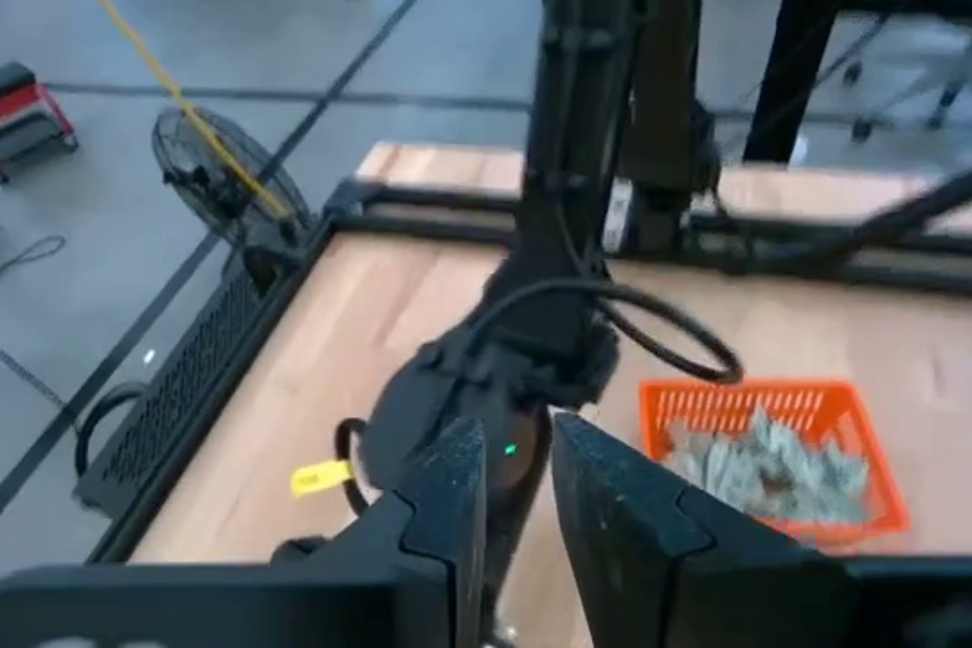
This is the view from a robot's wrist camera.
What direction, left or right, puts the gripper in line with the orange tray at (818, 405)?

right

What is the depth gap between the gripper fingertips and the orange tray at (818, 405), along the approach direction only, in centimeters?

29.0

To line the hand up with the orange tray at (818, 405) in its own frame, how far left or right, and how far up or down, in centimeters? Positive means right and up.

[25.5, -14.5]

